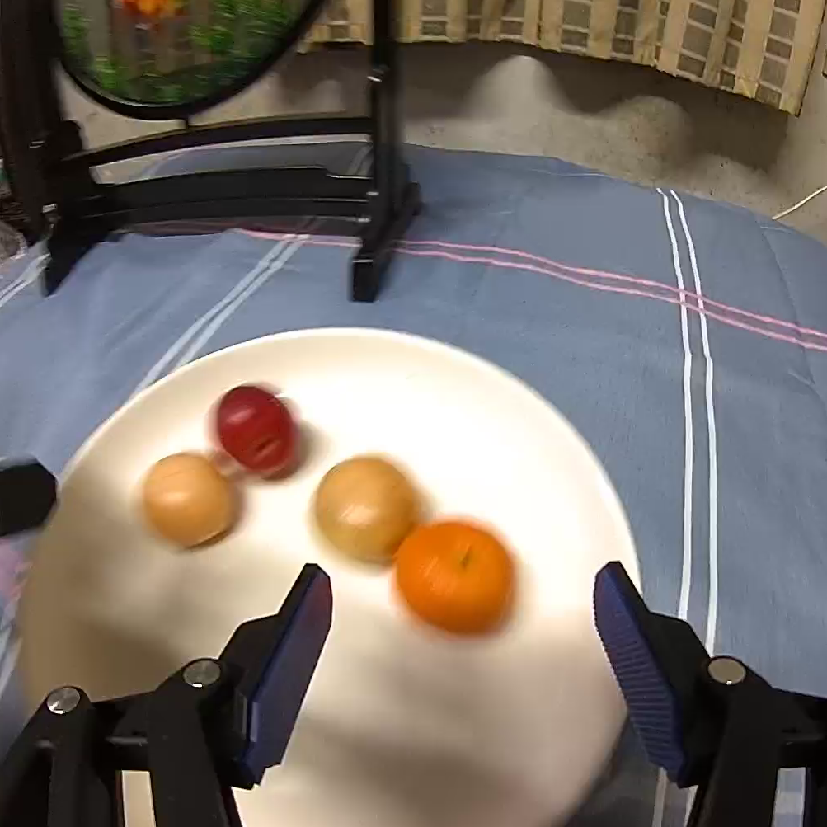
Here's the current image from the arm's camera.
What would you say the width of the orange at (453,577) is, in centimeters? 4.2 centimeters
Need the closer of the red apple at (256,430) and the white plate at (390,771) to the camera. The white plate
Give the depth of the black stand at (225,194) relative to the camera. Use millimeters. 347 millimeters
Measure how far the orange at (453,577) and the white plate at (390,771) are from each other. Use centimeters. 7.5 centimeters
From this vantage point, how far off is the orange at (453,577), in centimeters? 16.3 centimeters
